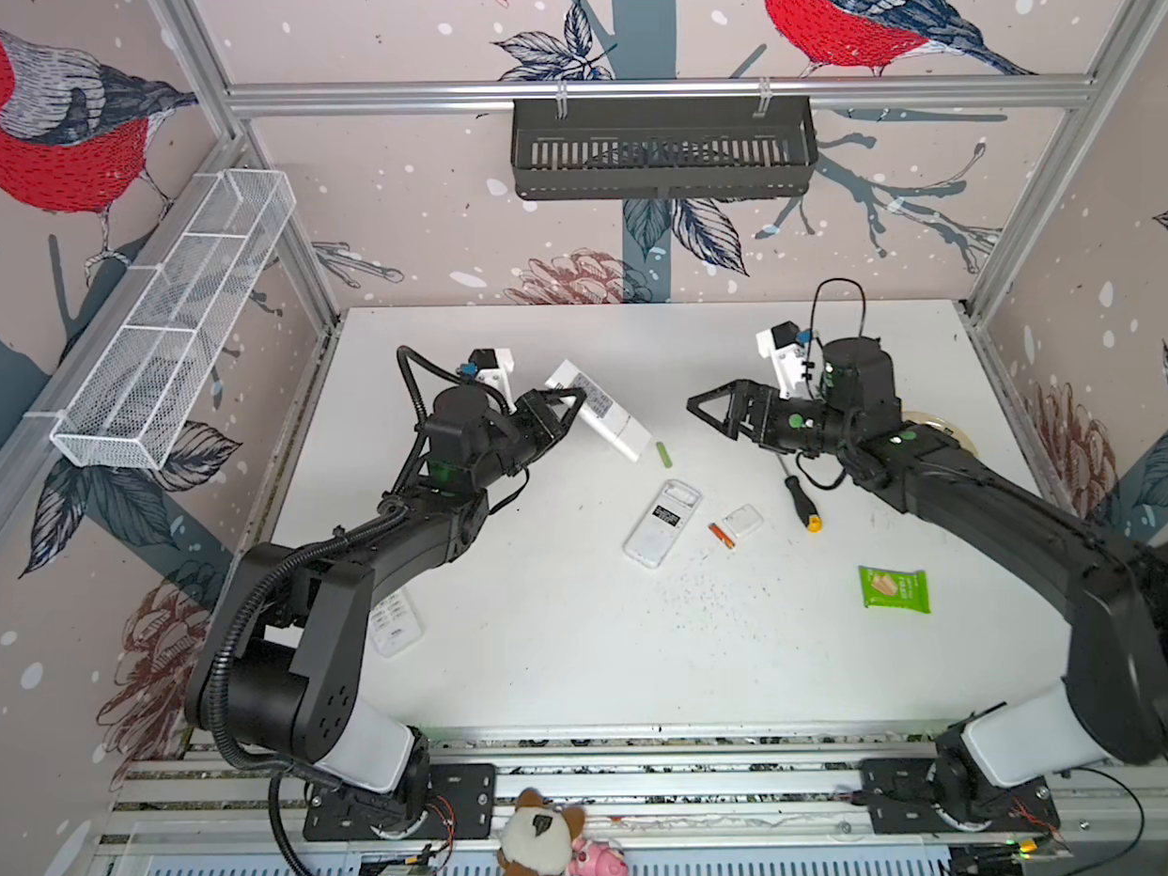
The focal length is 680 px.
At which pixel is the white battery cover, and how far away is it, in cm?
(744, 519), 96.0 cm
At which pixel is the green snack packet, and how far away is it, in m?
(880, 588), 0.889 m
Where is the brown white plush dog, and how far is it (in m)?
(537, 838), 0.691 m
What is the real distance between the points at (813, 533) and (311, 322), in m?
0.932
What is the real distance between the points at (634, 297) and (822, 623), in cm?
63.8
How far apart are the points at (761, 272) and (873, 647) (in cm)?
63.5
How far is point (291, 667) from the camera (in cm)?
45.8
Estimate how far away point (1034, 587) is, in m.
0.521
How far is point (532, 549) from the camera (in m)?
0.943
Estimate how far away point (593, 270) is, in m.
1.216
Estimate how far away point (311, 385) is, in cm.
119.2
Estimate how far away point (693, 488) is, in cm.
99.1
